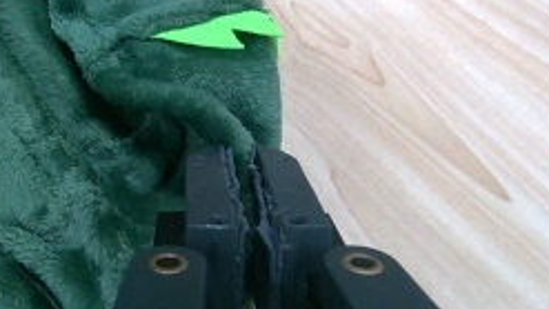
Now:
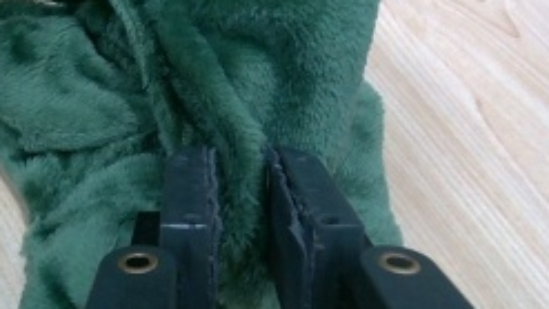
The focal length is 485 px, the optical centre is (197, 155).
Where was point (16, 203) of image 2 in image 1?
out of view
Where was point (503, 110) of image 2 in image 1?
[359, 176]
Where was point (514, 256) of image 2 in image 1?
out of view
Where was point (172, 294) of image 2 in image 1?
on the gripper
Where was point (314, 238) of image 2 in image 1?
on the gripper
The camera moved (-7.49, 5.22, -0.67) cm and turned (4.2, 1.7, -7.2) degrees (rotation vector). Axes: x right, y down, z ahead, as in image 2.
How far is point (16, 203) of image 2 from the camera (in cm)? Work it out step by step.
Match in image 1: out of view, so can't triangulate
Depth by eye: about 16.6 cm
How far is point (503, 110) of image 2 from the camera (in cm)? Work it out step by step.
Match in image 1: (359, 176)
Lens distortion: small
Without the rotation = (359, 176) rotated by (-4.2, -1.7, 7.2) degrees = (338, 231)
Shift in x = 338 - 503 = -165 px
Pixels from centre = 338 - 197 = 141 px
Depth = (focal length * move right - pixels from centre * move ahead) / shift = (485 * (-7.49) - 141 * (-0.67)) / (-165) = (-3632.65 - (-94.47)) / (-165) = -3538.18 / (-165) = 21.4 cm
